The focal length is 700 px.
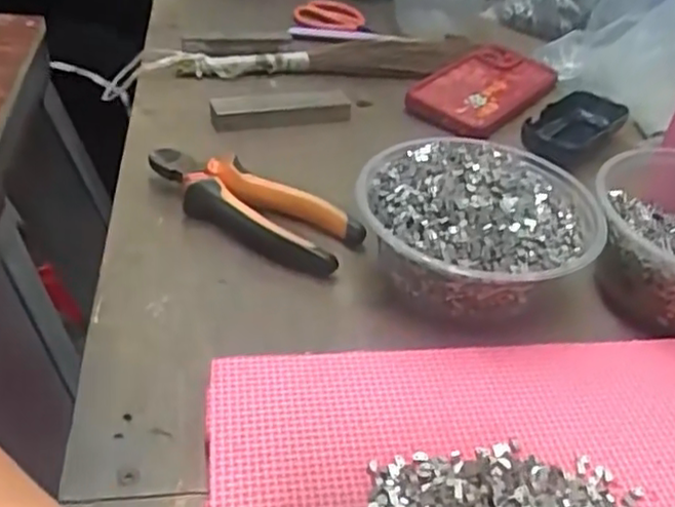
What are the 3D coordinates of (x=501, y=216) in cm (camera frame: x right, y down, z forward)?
(8.5, -1.9, 36.0)

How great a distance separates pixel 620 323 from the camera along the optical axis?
414 mm

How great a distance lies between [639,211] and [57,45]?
881mm

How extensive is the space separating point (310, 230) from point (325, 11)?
0.368m

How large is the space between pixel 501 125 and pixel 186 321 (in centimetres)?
32.3

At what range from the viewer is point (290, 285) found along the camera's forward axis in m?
0.404

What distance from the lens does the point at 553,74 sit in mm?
650

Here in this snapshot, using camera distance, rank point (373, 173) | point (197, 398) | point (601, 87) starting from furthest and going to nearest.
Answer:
point (601, 87)
point (373, 173)
point (197, 398)

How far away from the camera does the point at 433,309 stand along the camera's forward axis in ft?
1.244

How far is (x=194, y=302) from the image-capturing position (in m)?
0.388

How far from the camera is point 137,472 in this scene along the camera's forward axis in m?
0.301

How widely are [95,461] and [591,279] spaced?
11.52 inches

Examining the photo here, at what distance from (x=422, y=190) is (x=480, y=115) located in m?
0.224

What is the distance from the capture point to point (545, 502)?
10.57 inches

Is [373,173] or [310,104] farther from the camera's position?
[310,104]

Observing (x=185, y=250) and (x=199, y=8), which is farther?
(x=199, y=8)

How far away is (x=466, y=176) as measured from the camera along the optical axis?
378 mm

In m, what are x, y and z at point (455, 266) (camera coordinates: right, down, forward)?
(0.058, 0.006, 0.340)

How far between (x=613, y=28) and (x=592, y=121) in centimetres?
12.9

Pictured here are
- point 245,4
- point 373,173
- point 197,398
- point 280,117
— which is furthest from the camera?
point 245,4

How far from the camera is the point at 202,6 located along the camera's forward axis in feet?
2.585

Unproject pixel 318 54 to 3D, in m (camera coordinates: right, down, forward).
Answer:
(-0.017, -0.180, 0.634)

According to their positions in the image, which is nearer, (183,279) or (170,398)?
(170,398)
